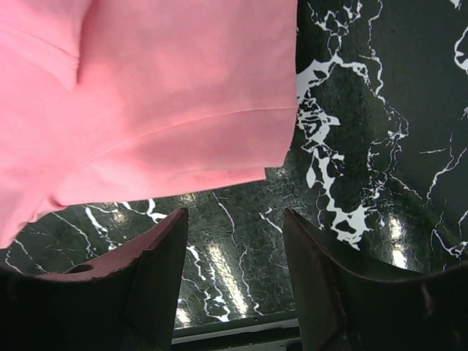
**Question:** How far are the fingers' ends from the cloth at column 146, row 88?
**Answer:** 0.093 metres

